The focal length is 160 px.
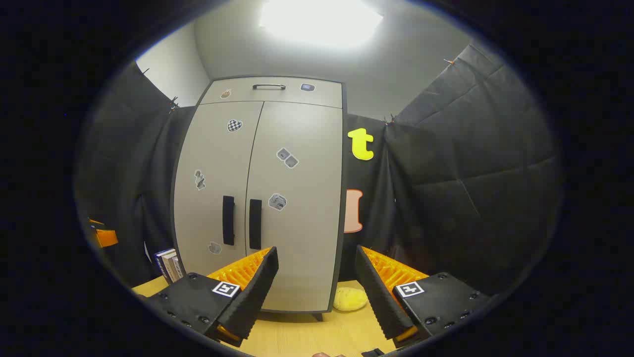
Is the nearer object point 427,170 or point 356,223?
point 427,170

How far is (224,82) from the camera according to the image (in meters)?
0.366

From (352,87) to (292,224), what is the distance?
1275 millimetres

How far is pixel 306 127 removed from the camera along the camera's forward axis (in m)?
0.390

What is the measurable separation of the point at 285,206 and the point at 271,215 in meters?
0.040

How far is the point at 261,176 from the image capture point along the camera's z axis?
0.352m

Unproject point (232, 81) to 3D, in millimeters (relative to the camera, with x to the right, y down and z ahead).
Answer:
(-291, -389, 372)

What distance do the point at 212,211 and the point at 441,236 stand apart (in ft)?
2.694

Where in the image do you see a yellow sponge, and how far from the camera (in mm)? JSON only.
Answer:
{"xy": [350, 299], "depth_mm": 675}

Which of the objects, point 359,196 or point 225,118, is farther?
point 359,196

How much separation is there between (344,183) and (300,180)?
10.7 cm

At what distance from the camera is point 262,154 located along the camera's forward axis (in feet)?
1.182

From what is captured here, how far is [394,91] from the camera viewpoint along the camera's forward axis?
1087 mm

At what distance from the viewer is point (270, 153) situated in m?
0.364

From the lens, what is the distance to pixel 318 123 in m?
0.397

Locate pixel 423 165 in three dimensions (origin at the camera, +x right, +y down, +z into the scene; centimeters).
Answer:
(51.0, -8.9, 63.6)

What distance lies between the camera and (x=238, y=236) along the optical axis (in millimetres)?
318

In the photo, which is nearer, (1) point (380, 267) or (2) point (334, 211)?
(1) point (380, 267)
